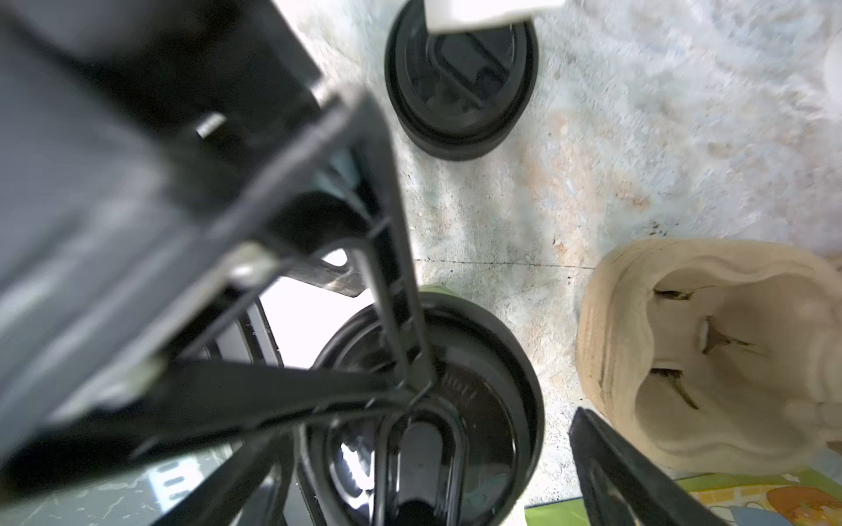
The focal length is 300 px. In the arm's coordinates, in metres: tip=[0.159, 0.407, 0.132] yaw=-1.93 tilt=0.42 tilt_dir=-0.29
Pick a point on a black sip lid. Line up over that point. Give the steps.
Black sip lid: pixel (483, 391)
Spot straight below the gripper: (429, 428)
Error right in the picture ~ 0.017 m
Error up in the picture ~ 0.011 m
Picture right, in the arm's axes = (cos(yaw), sin(yaw)) = (cos(-1.93), sin(-1.93)) = (-0.352, -0.936)
Picture up, in the arm's axes = (-sin(yaw), cos(yaw)) = (0.936, -0.352)
Move = error right * picture right + error up * picture up = 0.017 * (-0.352, -0.936) + 0.011 * (0.936, -0.352) = (0.004, -0.020) m
New position = tip + move = (0.159, 0.407) + (0.004, -0.020) = (0.163, 0.387) m
Distance to move = sqrt(0.004**2 + (-0.020)**2) = 0.02040 m
Lined up already (within 0.02 m)? 0.02040 >= 0.02, so no
